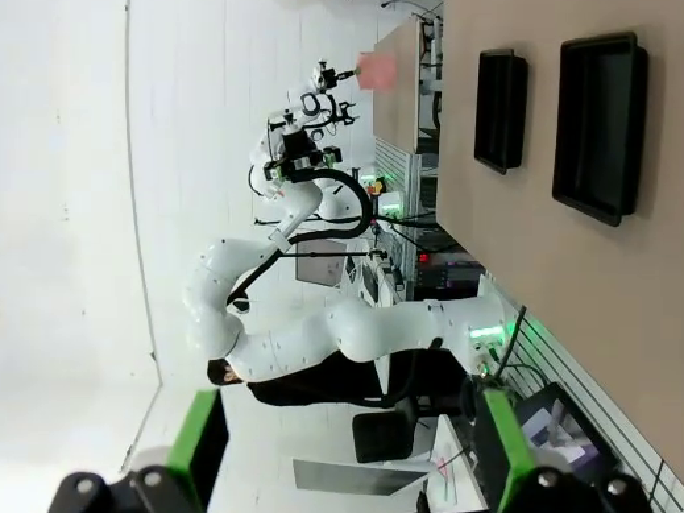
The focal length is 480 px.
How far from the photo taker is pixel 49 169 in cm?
330.8

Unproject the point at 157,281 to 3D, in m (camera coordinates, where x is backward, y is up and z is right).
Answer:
(-3.829, -0.209, -1.583)

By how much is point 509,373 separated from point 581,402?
0.300 meters

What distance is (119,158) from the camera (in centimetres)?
341.4

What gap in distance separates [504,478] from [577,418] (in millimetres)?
735

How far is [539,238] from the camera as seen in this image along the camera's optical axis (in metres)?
0.624

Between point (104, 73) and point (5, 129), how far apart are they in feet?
3.332

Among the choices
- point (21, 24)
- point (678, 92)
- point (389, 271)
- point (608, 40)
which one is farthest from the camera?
point (21, 24)

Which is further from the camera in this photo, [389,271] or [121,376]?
[121,376]

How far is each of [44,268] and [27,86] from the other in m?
1.565

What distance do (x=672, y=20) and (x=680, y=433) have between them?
0.374 m

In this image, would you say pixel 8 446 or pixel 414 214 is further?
pixel 8 446

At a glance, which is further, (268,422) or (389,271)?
(268,422)

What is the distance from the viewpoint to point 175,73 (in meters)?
3.359

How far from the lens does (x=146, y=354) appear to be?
3.933m

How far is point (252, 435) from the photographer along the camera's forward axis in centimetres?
353.7

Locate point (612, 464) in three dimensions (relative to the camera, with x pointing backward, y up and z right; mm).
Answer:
(-579, -312, 408)

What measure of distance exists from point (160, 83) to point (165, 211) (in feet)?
3.426

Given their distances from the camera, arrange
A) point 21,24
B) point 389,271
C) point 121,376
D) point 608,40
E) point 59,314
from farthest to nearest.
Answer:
point 121,376
point 59,314
point 21,24
point 389,271
point 608,40

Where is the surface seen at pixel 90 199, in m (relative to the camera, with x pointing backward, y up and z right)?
(-3.457, 0.473, -2.056)

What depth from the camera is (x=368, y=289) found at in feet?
9.072

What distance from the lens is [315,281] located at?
3373 mm

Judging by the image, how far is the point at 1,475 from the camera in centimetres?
268.0
